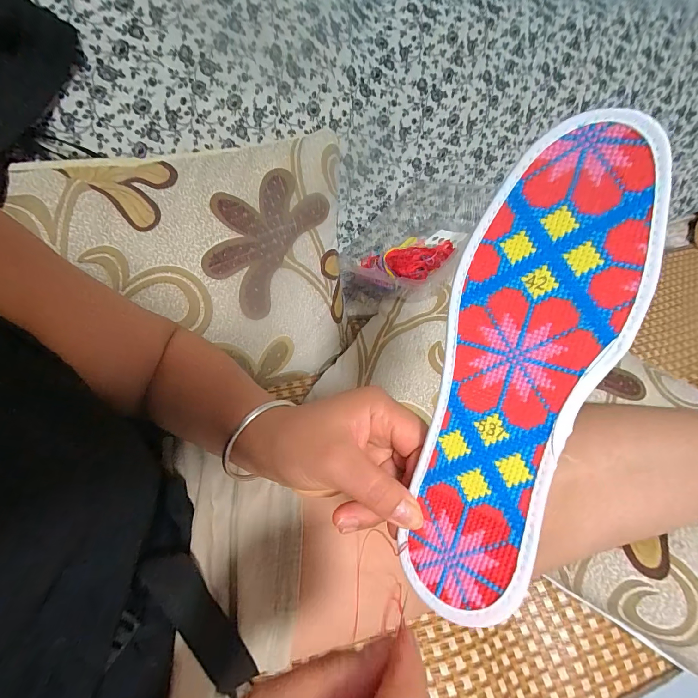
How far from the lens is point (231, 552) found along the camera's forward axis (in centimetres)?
31.0

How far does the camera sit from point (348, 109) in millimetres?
497

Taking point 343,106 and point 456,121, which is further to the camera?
point 456,121

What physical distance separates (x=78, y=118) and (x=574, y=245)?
1.826 ft

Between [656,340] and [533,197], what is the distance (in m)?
0.71

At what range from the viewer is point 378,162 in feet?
1.79

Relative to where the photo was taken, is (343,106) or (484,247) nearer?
(484,247)

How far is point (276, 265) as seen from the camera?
1.397ft

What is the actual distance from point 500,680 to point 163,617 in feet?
1.17

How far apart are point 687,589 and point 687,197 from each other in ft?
3.08

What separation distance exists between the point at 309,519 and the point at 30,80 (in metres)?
0.56

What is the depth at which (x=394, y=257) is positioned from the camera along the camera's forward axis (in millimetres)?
494

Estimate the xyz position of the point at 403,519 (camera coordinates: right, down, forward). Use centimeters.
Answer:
(2.9, 9.2, 19.0)

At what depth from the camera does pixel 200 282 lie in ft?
1.29

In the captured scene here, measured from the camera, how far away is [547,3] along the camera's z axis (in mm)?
592

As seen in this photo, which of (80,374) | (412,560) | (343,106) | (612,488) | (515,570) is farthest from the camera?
(343,106)

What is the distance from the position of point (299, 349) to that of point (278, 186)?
213 millimetres

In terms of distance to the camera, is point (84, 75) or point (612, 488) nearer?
point (612, 488)

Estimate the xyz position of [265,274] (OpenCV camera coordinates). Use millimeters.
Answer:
(-104, -93, 420)

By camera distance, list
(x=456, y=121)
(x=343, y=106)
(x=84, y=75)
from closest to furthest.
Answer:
(x=84, y=75) → (x=343, y=106) → (x=456, y=121)

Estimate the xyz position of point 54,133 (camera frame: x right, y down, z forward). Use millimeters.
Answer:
(-360, -263, 404)

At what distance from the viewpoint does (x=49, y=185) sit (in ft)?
1.22

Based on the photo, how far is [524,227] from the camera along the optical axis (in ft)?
0.59
